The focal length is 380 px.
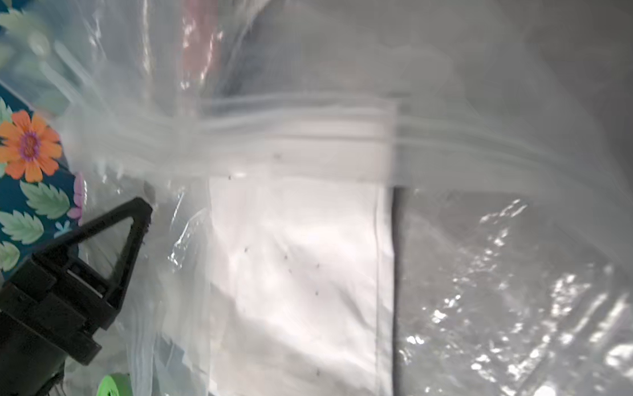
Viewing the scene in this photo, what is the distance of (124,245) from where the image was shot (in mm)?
271

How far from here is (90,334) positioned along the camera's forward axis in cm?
23.4

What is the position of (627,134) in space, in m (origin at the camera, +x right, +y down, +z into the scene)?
(0.108, -0.020, 0.149)

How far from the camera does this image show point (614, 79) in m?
0.154

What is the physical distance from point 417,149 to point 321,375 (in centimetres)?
12.8

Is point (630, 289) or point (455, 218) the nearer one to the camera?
point (630, 289)

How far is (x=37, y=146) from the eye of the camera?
0.585m

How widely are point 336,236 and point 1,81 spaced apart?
62.2cm

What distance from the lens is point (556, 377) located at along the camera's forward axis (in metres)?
0.152

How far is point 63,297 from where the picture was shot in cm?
22.7

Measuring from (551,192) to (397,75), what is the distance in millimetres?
91

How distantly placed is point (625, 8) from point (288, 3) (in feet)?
0.616

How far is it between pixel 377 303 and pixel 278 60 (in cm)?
16.8

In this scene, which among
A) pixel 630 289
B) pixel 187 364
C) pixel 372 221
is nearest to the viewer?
pixel 630 289

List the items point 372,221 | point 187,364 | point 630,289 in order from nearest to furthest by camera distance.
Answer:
point 630,289 < point 372,221 < point 187,364

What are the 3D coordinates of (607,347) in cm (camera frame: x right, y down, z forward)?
(10.0, 4.9, 14.4)

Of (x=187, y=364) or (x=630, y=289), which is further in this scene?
(x=187, y=364)

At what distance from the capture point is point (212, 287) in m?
0.290

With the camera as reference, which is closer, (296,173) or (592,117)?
(592,117)

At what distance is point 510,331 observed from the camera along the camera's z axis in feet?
0.539

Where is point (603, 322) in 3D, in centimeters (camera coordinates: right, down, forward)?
(10.0, 4.1, 14.6)

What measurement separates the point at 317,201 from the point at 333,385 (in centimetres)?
9.8

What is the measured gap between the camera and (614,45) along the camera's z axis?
0.155m
